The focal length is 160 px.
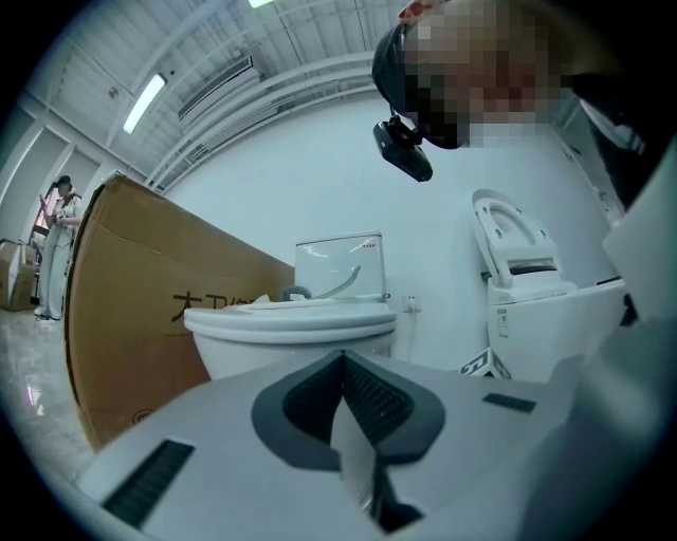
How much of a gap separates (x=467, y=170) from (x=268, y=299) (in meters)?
1.305

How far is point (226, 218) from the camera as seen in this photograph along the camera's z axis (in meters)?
1.143

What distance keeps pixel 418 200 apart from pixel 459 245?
32.8cm

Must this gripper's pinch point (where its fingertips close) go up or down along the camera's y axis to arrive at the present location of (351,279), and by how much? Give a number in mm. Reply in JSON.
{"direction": "up", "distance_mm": 30}

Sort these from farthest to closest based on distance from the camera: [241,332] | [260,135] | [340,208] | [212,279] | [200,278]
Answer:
[260,135] > [340,208] > [212,279] > [200,278] > [241,332]

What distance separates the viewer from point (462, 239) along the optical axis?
68.4cm

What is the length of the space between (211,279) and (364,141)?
4.259 ft

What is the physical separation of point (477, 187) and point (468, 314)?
755mm

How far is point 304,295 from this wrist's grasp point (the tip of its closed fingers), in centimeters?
46.2

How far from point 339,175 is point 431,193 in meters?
0.579

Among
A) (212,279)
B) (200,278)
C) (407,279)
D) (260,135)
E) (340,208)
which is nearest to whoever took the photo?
(200,278)

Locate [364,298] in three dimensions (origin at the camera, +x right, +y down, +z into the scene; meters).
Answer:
(0.079, 0.084, 0.483)

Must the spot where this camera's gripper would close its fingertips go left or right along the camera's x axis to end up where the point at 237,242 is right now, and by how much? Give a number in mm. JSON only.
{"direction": "left", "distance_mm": 329}

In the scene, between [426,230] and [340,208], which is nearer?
[426,230]

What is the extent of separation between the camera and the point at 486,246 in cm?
51.3

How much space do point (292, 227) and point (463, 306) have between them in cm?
101.3

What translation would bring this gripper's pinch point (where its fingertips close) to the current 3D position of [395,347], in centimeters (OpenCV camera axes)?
(24.5, 28.7, 54.6)

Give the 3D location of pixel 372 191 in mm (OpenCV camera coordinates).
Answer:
(199, -465, 864)

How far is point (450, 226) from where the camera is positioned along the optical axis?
28.10 inches

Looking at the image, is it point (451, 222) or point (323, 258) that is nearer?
point (323, 258)

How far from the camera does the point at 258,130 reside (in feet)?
4.783

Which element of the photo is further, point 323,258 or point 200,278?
point 323,258

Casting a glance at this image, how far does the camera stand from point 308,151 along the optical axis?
1.098m

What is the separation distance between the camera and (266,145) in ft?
4.271

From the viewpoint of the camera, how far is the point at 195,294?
0.311 m

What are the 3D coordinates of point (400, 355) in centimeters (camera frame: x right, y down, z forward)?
(27.6, 37.7, 64.1)

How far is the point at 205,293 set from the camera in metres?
0.341
